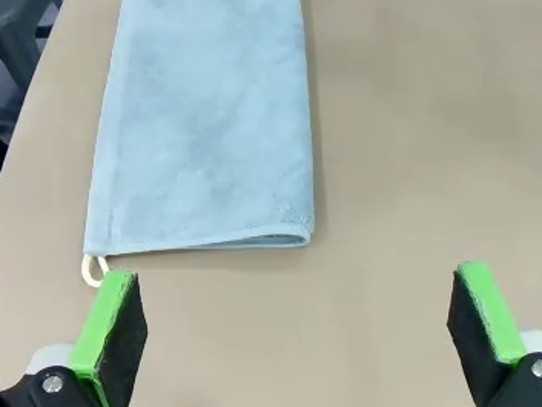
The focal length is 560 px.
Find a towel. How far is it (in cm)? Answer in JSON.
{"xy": [203, 140], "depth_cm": 44.5}
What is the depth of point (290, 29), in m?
0.515
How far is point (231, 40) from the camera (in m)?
0.510
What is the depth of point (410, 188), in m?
0.418
